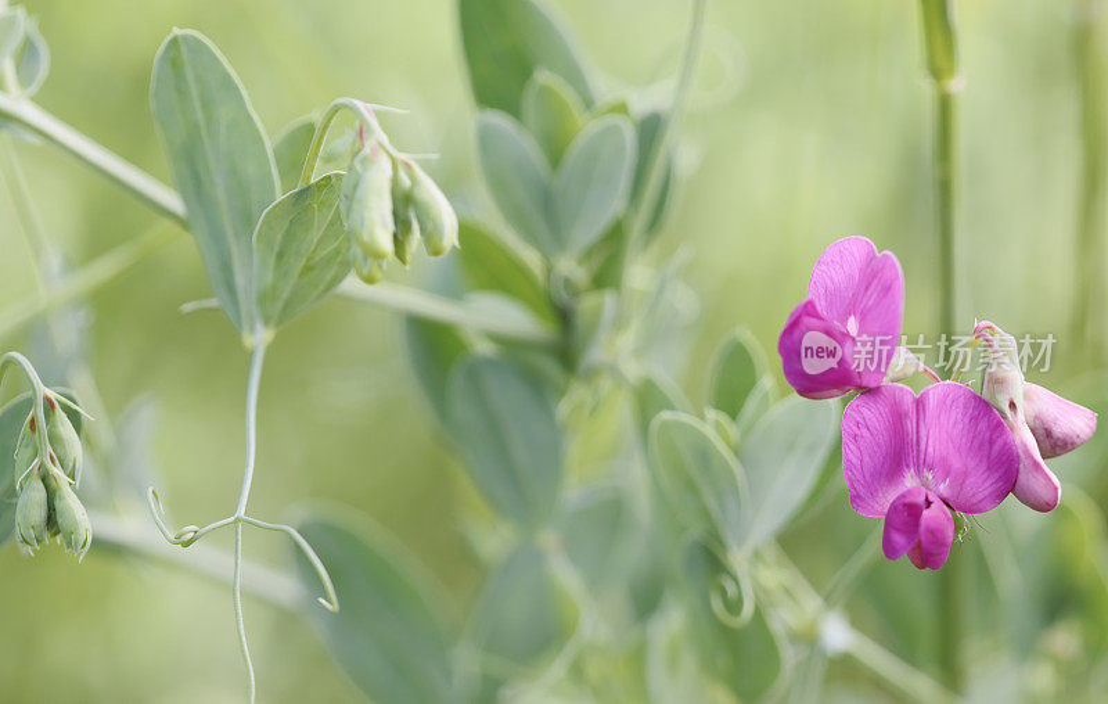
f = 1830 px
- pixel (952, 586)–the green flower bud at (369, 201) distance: 11.5 centimeters
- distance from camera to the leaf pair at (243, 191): 20.5 centimeters
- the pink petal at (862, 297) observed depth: 18.6 centimeters
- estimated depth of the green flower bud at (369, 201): 17.8 centimeters
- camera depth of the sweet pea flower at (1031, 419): 18.6 centimeters
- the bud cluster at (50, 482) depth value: 19.1 centimeters
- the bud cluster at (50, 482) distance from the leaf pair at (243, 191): 3.9 centimeters
